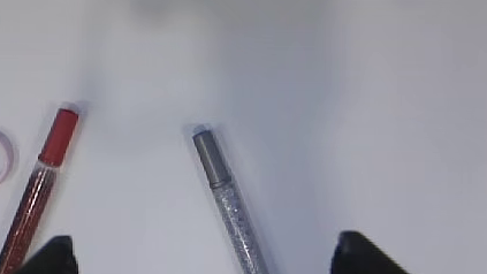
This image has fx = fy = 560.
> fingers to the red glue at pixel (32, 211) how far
roughly 23.3 cm
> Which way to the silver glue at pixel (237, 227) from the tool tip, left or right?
right
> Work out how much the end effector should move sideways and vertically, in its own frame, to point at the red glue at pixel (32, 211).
9.5 cm left, 10.6 cm down
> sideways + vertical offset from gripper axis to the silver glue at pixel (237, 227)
2.5 cm right, 11.4 cm down
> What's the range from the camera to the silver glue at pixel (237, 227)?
roughly 32.8 cm
